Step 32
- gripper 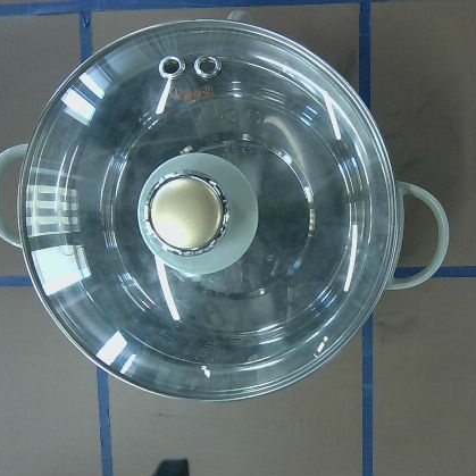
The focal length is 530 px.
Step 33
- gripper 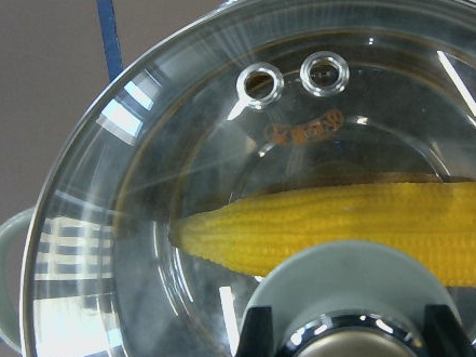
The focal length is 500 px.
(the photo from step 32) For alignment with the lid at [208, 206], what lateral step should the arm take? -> left: 63 mm
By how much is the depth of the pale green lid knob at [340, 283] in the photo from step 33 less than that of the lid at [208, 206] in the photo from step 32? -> 126 mm
